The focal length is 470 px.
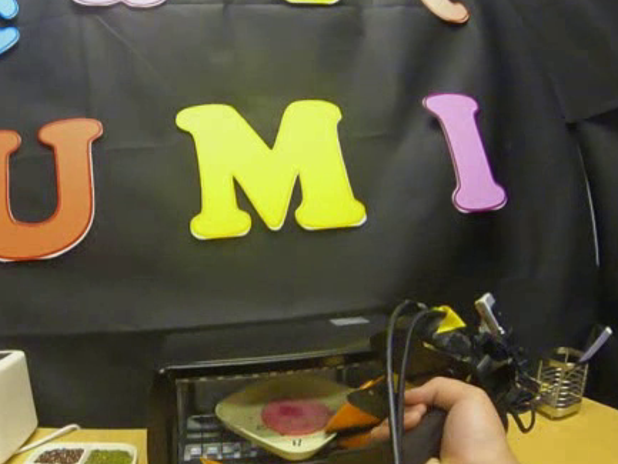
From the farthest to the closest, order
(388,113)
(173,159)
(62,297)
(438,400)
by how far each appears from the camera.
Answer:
(388,113) → (173,159) → (62,297) → (438,400)

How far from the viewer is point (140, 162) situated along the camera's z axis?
0.784m

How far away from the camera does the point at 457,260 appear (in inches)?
36.88

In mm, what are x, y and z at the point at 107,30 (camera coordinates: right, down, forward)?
(-364, -491, 811)

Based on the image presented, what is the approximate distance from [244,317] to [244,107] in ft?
1.487

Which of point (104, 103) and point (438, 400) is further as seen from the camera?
point (104, 103)

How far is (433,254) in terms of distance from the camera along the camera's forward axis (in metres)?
0.920

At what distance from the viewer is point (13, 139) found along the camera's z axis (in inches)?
27.50

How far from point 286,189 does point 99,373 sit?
514 mm

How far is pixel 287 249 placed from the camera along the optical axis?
2.735ft

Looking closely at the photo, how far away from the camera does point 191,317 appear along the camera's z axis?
76.5 cm

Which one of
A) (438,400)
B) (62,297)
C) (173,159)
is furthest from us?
(173,159)

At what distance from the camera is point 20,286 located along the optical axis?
67.5cm

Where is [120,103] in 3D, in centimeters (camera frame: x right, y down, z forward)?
(-33.8, -28.9, 79.6)

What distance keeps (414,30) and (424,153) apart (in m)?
0.345

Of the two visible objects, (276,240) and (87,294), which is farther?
(276,240)

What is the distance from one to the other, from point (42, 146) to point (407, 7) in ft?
3.044

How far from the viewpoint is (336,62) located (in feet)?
3.108

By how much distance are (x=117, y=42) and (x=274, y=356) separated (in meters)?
0.768

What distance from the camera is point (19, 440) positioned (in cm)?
48.8

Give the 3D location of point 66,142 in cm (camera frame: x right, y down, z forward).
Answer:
(-42.8, -19.9, 73.8)

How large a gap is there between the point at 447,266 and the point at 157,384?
2.266 feet

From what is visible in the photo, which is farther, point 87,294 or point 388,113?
point 388,113
